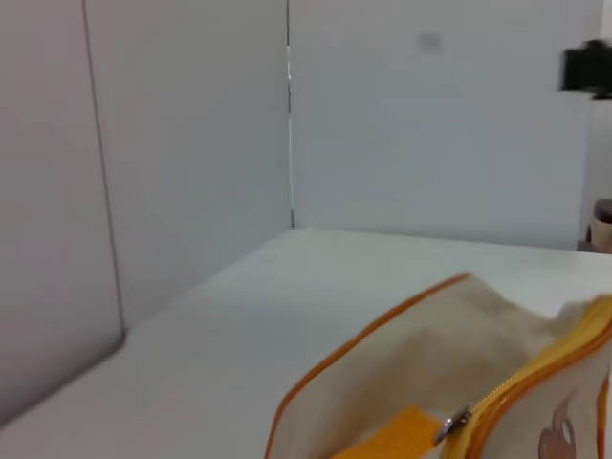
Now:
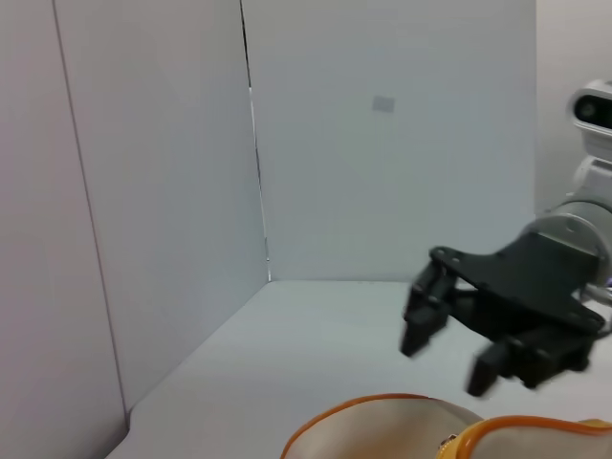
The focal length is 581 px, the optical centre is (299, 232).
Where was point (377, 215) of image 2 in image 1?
[410, 164]
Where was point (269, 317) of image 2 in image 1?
[285, 259]
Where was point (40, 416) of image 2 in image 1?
[25, 313]
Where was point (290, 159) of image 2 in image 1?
[322, 98]
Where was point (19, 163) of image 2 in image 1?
[19, 40]
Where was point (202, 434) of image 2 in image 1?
[196, 356]
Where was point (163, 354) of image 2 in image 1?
[168, 278]
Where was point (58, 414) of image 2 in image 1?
[46, 316]
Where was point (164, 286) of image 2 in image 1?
[175, 208]
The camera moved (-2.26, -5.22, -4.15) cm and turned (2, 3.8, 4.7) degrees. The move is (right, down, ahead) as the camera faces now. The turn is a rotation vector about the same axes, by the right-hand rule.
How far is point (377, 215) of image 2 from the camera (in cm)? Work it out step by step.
Same point in image 1: (410, 164)
Lens distortion: small
With the camera's turn undone = (410, 164) rotated by (-2, -3.8, -4.7) degrees = (365, 178)
Disparity in y = 178 - 215 = -37 px
Pixels from centre = 178 - 232 = -54 px
Depth = (focal length * move down - pixels from centre * move ahead) / disparity = (581 * (-5.22) - (-54) * (-4.15)) / (-37) = (-3032.82 - 224.1) / (-37) = -3256.92 / (-37) = 88.0 cm
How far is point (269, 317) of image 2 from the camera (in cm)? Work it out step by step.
Same point in image 1: (285, 259)
Lens distortion: small
With the camera's turn undone = (285, 259) rotated by (-2, -3.8, -4.7) degrees = (249, 282)
Disparity in y = 282 - 317 = -35 px
Pixels from centre = 282 - 232 = 50 px
Depth = (focal length * move down - pixels from centre * move ahead) / disparity = (581 * (-5.22) - 50 * (-4.15)) / (-35) = (-3032.82 - (-207.5)) / (-35) = -2825.32 / (-35) = 80.7 cm
